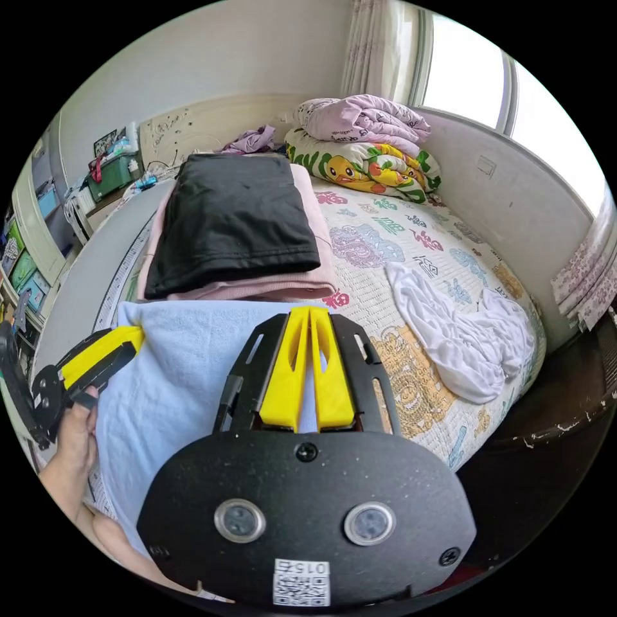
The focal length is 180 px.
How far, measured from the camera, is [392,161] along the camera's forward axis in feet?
2.064

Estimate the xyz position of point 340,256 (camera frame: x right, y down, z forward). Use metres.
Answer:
(0.084, -0.131, 0.413)

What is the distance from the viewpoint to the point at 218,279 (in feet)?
0.750

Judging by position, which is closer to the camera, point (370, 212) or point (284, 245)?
point (284, 245)

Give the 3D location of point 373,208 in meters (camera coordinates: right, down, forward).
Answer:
(0.278, -0.415, 0.631)

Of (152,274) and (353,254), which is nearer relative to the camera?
(152,274)

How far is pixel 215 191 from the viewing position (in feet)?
0.733

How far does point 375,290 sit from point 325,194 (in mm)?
544

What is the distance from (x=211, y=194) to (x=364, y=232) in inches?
17.00

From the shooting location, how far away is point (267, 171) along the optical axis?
322 mm

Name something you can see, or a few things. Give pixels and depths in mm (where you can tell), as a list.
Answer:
- light blue towel (186,360)
- pink garment (308,273): 249 mm

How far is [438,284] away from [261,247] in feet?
1.482

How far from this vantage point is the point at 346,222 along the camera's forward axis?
523mm

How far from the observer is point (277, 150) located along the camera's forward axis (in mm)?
1173

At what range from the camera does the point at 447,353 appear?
0.260 metres

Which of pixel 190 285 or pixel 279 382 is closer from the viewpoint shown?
pixel 279 382

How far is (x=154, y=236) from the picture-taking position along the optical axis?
0.252m

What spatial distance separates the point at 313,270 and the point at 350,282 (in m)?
0.140
